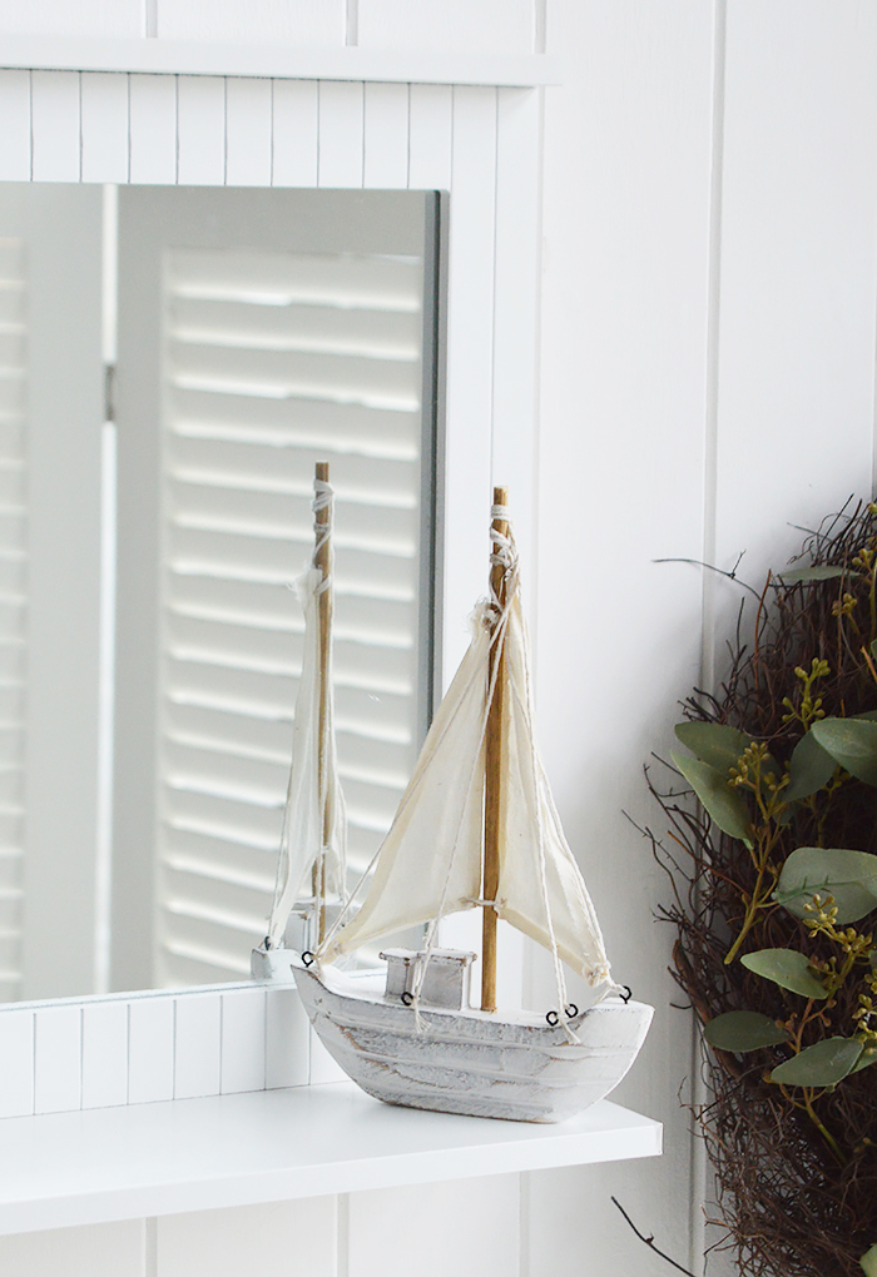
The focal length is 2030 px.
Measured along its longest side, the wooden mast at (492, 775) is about 20.2 centimeters.
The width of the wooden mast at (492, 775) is 0.8 centimeters.
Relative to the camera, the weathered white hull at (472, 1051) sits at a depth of 76.7 centimeters.
